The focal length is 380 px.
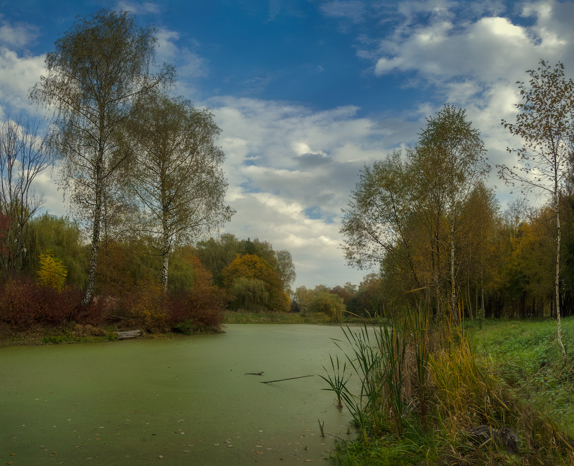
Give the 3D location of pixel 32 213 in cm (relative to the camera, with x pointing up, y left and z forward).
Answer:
(71, 918, 1366)

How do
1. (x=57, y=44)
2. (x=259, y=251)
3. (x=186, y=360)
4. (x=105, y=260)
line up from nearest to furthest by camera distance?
(x=186, y=360) → (x=57, y=44) → (x=105, y=260) → (x=259, y=251)

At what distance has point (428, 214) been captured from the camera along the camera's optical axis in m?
12.4

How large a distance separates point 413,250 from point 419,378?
1086 centimetres

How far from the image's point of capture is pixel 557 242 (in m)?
5.65

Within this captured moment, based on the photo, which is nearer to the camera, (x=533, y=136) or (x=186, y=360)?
(x=533, y=136)

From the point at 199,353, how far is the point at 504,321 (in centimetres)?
1585

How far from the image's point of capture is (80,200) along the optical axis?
34.5 ft

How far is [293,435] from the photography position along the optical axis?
3.51m

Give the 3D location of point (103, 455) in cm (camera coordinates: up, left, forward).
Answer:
(-168, 139, 287)

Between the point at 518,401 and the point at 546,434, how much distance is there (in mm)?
476

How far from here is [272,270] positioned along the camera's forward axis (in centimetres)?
3388

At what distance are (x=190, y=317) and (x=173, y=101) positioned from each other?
7.66m

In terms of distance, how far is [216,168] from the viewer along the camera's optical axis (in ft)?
45.5

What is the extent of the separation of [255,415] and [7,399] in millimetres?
2787

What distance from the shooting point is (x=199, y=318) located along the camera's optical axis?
12562 millimetres

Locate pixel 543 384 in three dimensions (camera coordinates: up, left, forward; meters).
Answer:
(-1.81, -3.07, 4.54)

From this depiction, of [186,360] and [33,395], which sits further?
[186,360]

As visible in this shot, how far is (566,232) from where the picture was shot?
51.2ft

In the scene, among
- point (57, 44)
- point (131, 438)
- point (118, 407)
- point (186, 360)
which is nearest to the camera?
point (131, 438)

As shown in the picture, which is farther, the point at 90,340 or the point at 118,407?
the point at 90,340

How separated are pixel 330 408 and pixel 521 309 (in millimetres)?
26944

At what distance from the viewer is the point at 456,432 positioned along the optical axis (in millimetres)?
2758
